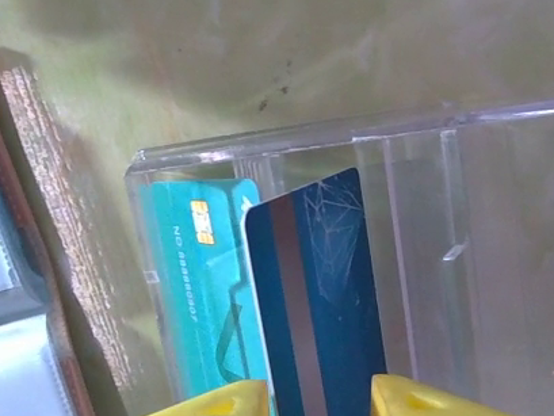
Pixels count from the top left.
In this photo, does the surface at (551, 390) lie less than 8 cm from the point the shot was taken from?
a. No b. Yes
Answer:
a
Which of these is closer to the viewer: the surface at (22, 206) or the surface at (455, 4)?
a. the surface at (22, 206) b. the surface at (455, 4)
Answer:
b
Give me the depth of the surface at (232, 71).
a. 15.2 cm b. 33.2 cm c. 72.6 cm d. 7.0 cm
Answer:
a
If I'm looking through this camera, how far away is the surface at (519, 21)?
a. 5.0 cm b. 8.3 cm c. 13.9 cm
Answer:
c
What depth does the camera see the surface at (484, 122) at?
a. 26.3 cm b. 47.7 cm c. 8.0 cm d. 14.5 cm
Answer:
d
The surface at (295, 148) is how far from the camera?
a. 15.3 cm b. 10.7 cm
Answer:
a
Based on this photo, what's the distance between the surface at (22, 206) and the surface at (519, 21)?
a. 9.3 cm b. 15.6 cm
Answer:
b
